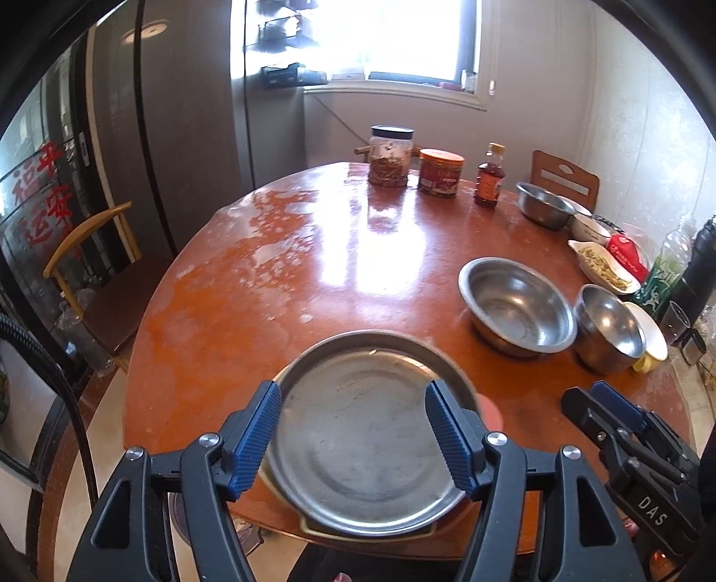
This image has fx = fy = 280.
Looking at this photo, would you say the round reddish-brown wooden table at pixel column 268, row 277 is nearer to the camera than the round stainless-steel plate at pixel column 358, row 447? Reply YES or NO.
Answer:
NO
depth from camera for the wide stainless-steel bowl at pixel column 517, row 305
[centimeters]
Answer:
29.9
Tell me the distance from the camera to pixel column 314, row 196. [centimeters]
Answer:
52.0
closest to cam between pixel column 368, row 211 and pixel column 312, row 389?
Answer:
pixel column 312, row 389
